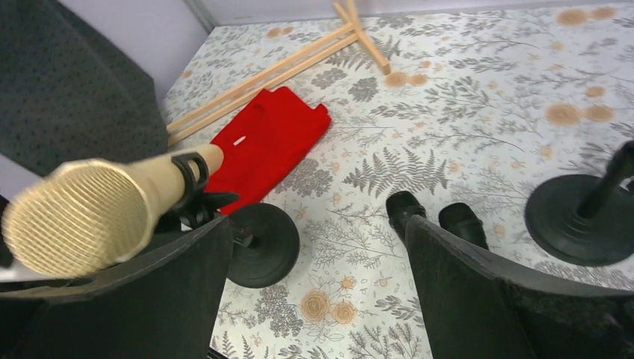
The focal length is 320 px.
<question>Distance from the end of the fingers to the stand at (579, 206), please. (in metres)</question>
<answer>0.356</answer>
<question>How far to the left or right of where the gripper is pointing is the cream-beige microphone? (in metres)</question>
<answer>left: 0.094</answer>
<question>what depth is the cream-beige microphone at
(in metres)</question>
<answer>0.126</answer>
